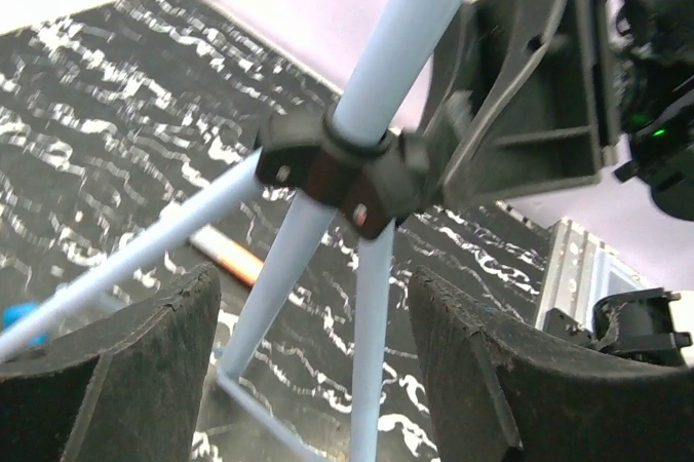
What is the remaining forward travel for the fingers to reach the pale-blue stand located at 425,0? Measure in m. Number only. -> 0.046
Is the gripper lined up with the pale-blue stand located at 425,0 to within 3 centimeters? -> Nope
